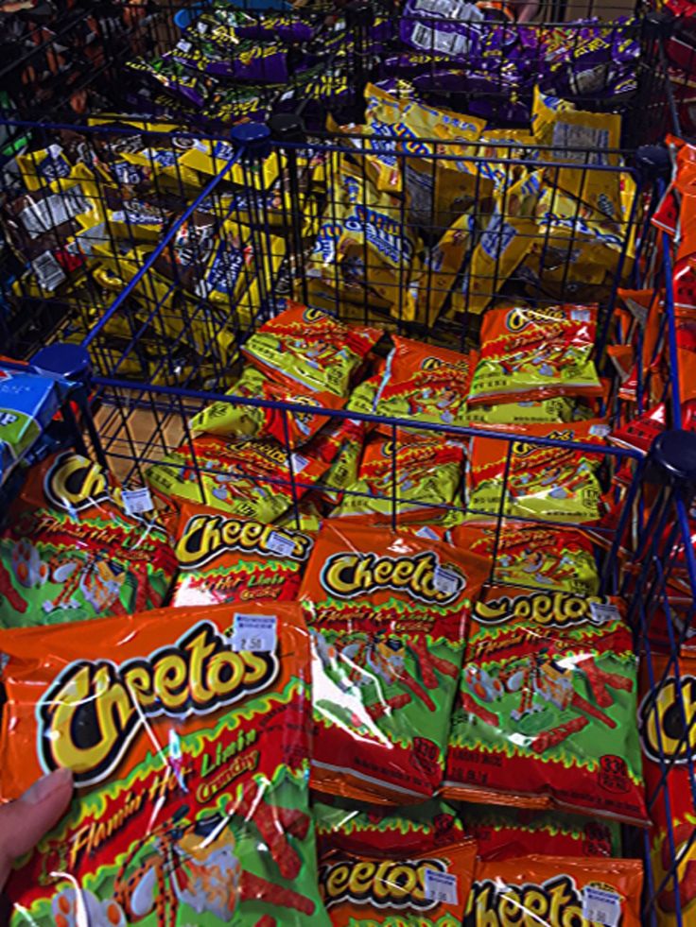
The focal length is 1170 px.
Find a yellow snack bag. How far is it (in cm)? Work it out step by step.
Location: (368, 245)
Edge pixels: (341, 179), (406, 320)
Size in pixels = √((406 − 341)² + (320 − 179)²) = 155 px
Actual size ≈ 16.5 cm
Distance from the camera = focal length × actual size / size in pixels = 1170 × 16.5 / 155 = 124.5 cm
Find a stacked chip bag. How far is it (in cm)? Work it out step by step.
Location: (384, 658)
Edge pixels: (378, 799), (390, 533)
Size in pixels = √((390 − 378)² + (799 − 533)²) = 266 px
Actual size ≈ 19.1 cm
Distance from the camera = focal length × actual size / size in pixels = 1170 × 19.1 / 266 = 84.0 cm
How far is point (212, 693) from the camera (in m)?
0.704
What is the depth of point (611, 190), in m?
1.204
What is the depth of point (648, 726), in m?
0.815
